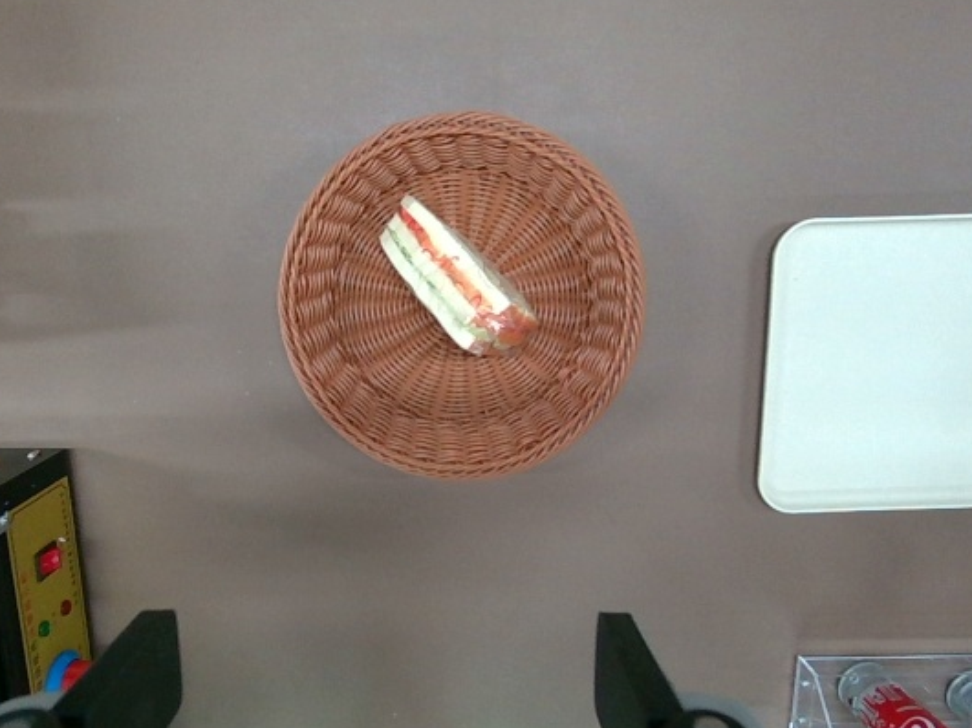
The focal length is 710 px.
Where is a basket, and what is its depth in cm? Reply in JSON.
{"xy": [405, 414], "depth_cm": 63.2}
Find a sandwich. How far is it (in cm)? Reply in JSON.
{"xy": [458, 278], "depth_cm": 51.6}
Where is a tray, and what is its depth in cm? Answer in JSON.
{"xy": [899, 364], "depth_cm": 63.1}
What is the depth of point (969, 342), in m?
0.62
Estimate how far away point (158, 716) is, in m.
0.14
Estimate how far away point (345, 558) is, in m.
0.68
